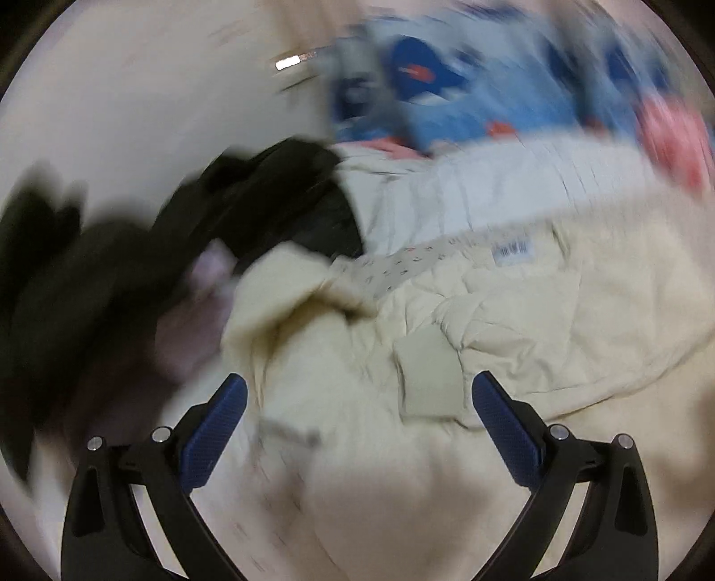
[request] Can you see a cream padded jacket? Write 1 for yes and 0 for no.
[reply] 1
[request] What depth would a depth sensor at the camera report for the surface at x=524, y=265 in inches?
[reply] 13.0
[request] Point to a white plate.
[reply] White plate not visible
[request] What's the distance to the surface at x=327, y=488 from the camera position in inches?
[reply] 6.8
